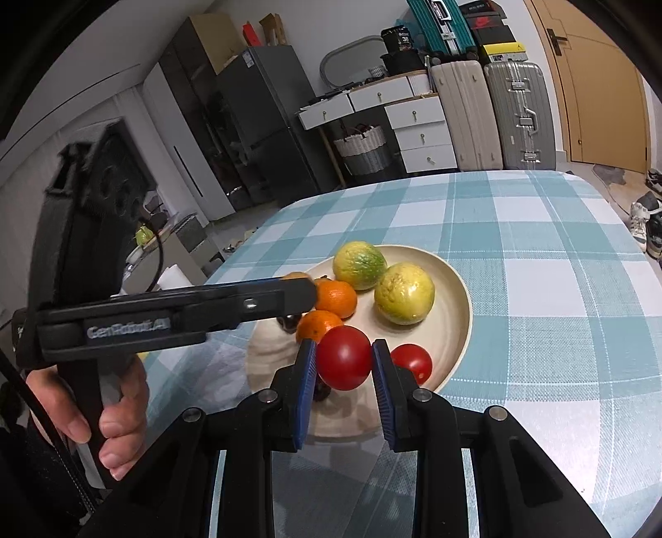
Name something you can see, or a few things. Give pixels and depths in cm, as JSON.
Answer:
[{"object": "red tomato", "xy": [344, 357], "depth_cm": 11.8}]

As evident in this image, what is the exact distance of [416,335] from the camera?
19.7 centimetres

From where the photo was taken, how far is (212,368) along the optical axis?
0.862 ft

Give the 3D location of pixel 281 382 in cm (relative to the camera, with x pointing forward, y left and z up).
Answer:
(9.0, 2.3, -3.6)

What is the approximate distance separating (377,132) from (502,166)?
2.769 feet

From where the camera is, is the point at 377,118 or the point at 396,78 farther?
the point at 377,118

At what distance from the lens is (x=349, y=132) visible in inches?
68.91

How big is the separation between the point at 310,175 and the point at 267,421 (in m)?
2.023

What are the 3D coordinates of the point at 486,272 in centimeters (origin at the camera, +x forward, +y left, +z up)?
(22.0, -14.0, 1.4)

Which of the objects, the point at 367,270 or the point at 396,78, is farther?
the point at 396,78

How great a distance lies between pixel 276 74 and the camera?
138.1 cm

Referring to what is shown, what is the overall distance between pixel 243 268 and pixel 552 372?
457 millimetres

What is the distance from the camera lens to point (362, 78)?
1443 millimetres

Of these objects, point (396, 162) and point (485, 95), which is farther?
point (396, 162)

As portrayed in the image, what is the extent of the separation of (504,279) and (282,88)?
6.732ft

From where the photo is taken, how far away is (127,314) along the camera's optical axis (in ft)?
0.208

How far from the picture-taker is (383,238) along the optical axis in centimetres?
33.6

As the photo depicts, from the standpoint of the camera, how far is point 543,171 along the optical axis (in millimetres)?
318
